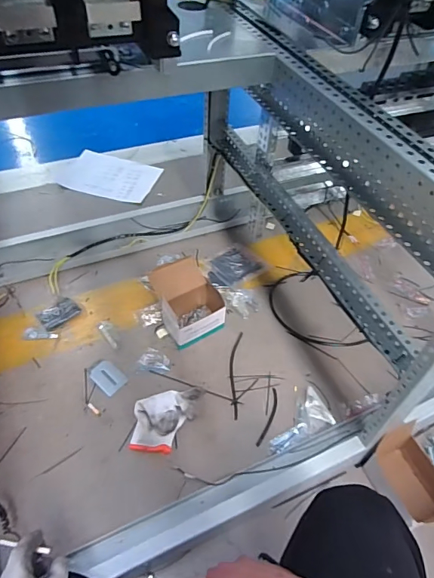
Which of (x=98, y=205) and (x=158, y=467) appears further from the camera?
(x=98, y=205)

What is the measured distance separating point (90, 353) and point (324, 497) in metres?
0.64

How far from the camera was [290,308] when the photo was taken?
1097 millimetres

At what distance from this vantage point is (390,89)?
978mm

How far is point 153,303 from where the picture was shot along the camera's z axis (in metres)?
1.06

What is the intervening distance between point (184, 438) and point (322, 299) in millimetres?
496

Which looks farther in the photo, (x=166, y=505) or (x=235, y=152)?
(x=235, y=152)

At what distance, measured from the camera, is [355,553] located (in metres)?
0.47

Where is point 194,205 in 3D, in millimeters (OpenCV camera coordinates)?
(-67, -249, 1247)

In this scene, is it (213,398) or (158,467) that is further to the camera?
(213,398)

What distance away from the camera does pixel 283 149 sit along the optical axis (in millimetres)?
999

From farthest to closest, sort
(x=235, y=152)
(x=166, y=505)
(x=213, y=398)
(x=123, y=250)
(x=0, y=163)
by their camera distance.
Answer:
1. (x=0, y=163)
2. (x=123, y=250)
3. (x=235, y=152)
4. (x=213, y=398)
5. (x=166, y=505)

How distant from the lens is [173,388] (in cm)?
93.7

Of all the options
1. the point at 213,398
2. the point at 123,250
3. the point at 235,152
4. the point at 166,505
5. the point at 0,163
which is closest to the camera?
the point at 166,505

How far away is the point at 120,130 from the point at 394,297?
3.955 ft

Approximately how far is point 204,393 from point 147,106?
1.25 m

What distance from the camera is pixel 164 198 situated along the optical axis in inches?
53.22

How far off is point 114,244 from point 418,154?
0.86 meters

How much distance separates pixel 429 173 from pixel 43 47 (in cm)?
48.3

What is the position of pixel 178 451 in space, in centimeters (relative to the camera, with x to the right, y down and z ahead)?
(-7.5, 31.9, 85.0)

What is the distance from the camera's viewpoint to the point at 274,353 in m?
1.01

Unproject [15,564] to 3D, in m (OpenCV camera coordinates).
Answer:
(-0.231, 0.315, 0.511)

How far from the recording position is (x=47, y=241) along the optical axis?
3.668 ft
